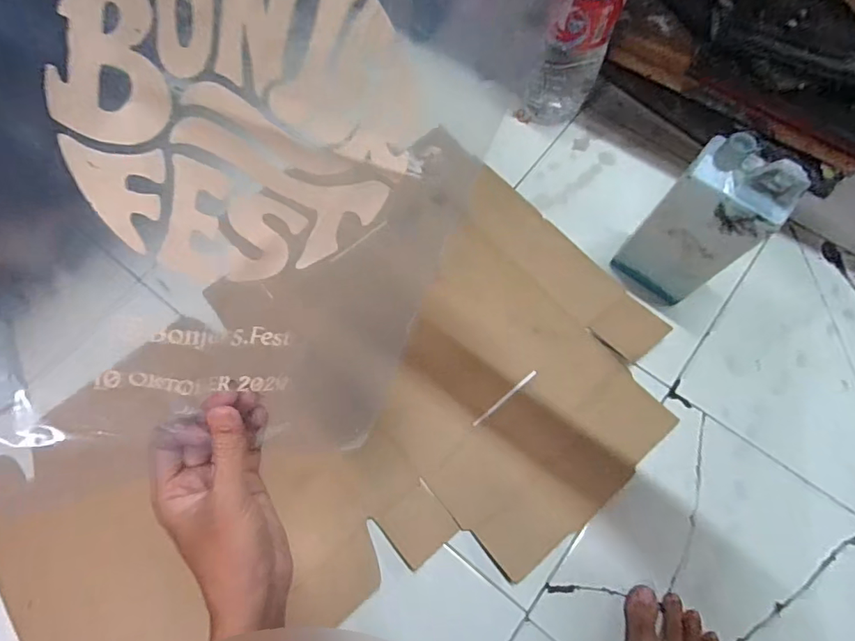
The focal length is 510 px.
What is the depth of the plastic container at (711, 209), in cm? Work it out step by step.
Opposite edges: (786, 158), (662, 305)
Real size ≈ 20.4 cm
Size in the image = √((786 - 662)² + (305 - 158)²) = 192 px
Depth = focal length · real size / size in the image = 510 · 20.4 / 192 = 54.2 cm
